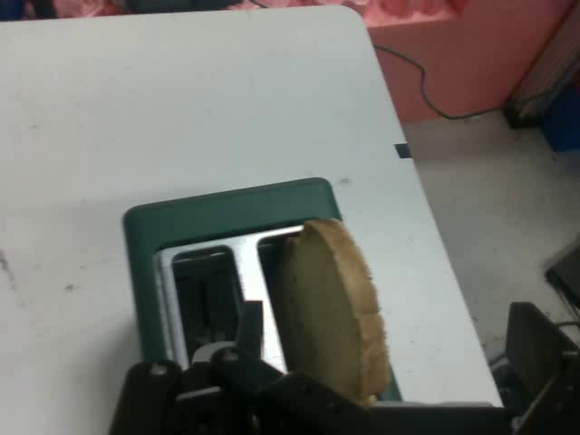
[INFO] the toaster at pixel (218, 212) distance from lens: 318 mm
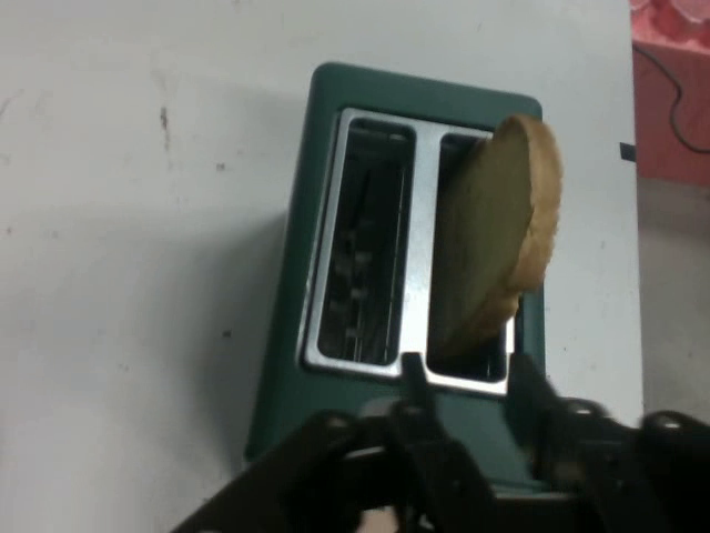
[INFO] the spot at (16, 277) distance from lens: 452 mm
